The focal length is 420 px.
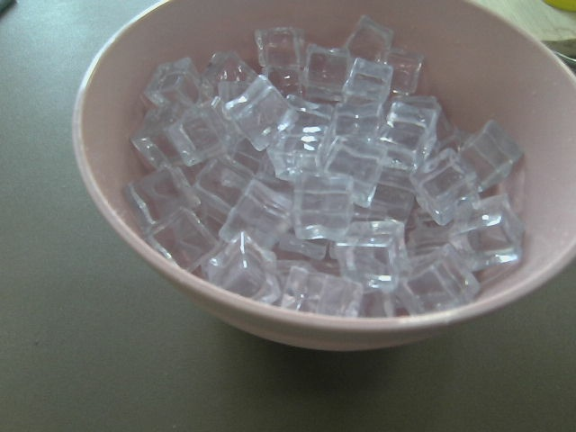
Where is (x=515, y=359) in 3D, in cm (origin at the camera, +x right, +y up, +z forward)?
(11.3, -7.0, 20.7)

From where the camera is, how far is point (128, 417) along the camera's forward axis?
0.188 m

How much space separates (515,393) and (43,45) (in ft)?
1.368

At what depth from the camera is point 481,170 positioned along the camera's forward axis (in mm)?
197

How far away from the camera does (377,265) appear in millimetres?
166

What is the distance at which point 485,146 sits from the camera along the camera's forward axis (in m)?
0.200

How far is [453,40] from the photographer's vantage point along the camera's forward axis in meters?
0.227

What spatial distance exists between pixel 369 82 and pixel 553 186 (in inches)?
3.94

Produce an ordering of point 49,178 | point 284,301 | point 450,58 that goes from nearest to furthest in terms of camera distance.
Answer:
point 284,301, point 450,58, point 49,178

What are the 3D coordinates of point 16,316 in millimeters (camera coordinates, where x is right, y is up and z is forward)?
(-139, -50, 213)

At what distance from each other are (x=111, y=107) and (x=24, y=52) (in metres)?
0.232

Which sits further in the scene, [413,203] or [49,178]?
[49,178]

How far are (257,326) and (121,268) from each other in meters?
0.132

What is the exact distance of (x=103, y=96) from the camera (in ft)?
0.578

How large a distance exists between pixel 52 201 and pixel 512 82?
0.267m

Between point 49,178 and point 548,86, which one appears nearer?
point 548,86

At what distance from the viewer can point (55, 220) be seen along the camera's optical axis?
0.248m

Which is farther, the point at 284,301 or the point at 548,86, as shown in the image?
the point at 548,86

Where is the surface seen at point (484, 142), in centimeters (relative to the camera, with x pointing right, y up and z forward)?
(9.4, 3.6, 20.0)

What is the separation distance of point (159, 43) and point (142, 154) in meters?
0.058

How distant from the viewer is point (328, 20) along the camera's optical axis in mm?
242

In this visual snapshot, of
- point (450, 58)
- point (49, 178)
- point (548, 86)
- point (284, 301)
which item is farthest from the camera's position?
point (49, 178)

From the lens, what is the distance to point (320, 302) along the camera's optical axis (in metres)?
0.158
